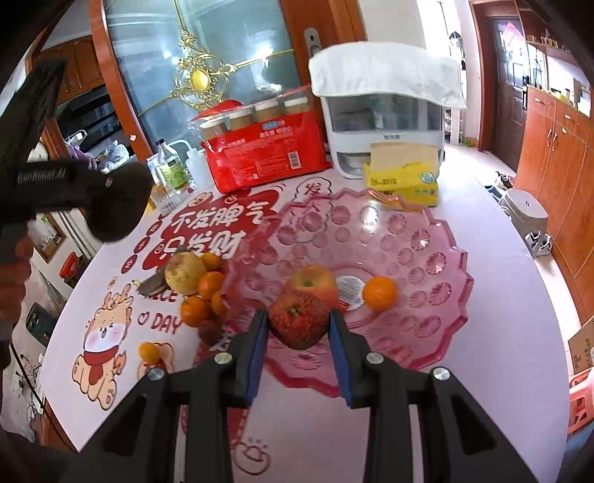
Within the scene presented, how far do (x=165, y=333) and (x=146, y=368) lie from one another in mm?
69

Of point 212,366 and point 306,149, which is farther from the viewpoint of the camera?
point 306,149

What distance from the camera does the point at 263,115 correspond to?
442 millimetres

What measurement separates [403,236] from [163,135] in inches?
32.66

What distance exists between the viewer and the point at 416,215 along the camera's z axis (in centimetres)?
27.0

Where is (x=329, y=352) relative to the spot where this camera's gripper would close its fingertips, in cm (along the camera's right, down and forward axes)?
(3.0, 5.8, 7.8)

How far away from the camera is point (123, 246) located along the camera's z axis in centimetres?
53.6

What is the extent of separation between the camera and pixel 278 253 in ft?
1.020

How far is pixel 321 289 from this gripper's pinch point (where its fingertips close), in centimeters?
9.8

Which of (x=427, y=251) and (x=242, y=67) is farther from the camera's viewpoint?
(x=242, y=67)

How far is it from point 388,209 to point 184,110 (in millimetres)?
703

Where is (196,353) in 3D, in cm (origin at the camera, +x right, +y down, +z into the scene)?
(-13.8, 13.3, 26.6)

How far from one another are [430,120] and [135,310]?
68.5cm

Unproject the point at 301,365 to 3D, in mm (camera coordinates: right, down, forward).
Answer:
(3, 94, 179)

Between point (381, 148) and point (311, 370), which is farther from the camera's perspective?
point (381, 148)

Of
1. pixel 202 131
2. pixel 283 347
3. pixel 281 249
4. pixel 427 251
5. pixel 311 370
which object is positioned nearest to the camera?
pixel 311 370

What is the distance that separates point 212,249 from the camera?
41.1cm

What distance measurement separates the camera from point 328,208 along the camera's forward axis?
331 millimetres

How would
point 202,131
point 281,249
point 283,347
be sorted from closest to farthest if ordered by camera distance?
1. point 283,347
2. point 281,249
3. point 202,131

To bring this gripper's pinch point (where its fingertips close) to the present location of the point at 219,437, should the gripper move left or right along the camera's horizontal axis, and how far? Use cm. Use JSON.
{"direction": "left", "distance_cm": 2.1}

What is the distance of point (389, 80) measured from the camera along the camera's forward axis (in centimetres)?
28.0

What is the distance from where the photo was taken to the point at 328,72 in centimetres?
29.9

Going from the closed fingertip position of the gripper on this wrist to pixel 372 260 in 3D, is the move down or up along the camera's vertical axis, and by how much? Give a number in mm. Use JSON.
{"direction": "up", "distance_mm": 30}

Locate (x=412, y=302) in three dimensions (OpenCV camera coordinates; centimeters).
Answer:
(13.0, 5.3, 23.0)

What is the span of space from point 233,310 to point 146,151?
0.809m

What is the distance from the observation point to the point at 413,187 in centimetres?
33.7

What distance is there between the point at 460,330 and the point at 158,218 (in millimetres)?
747
